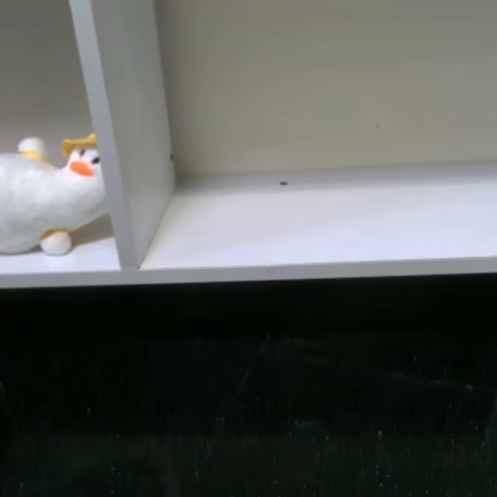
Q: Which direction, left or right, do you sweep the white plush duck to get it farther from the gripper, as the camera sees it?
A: left
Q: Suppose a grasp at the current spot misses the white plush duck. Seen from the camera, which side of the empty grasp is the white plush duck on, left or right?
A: left
